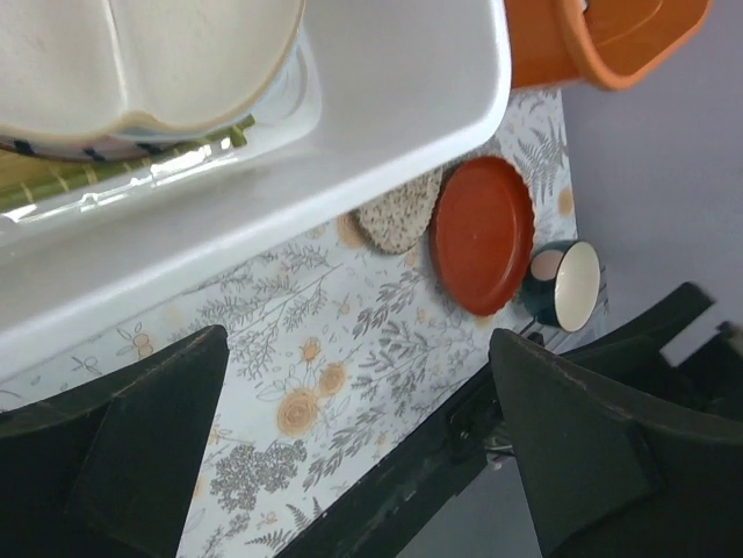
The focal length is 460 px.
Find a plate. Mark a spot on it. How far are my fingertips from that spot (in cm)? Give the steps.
Where the fingertips would meet: at (358, 338), depth ≈ 14.9 cm
Plate: at (483, 215), depth ≈ 51.1 cm
Forward = object depth - fingertip depth = 51.1 - 14.9 = 36.2 cm
Right of the fingertips ≈ 13.7 cm
Down from the fingertips ≈ -9.4 cm
Straight-line distance = √(forward² + right² + down²) = √(36.2² + 13.7² + (-9.4)²) = 39.8 cm
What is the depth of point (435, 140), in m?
0.218
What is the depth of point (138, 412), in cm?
9.2
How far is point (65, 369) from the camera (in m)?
0.276
